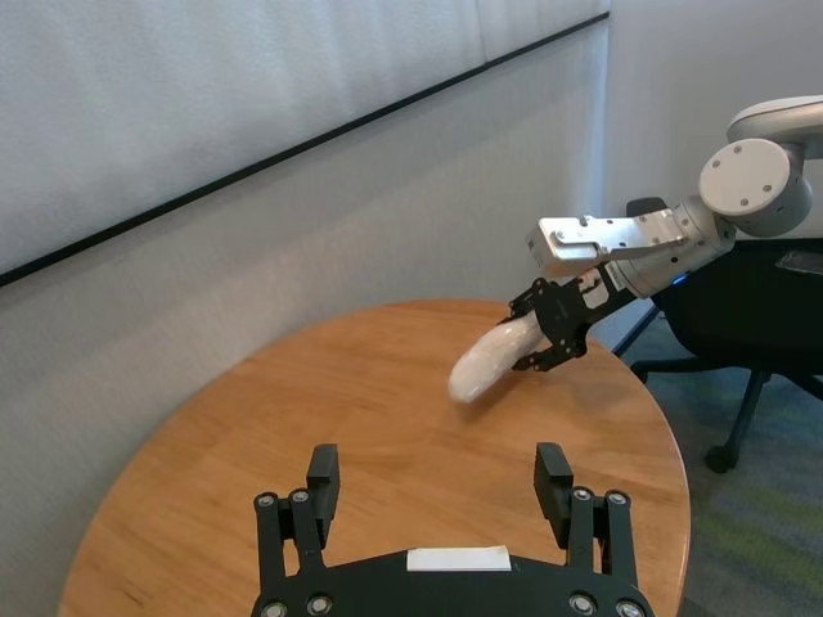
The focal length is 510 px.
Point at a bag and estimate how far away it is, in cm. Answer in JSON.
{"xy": [495, 364], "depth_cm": 51.2}
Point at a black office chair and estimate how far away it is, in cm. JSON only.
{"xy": [746, 334], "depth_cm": 98.5}
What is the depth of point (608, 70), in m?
1.158
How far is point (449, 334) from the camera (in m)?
0.662
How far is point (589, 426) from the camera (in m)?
0.479
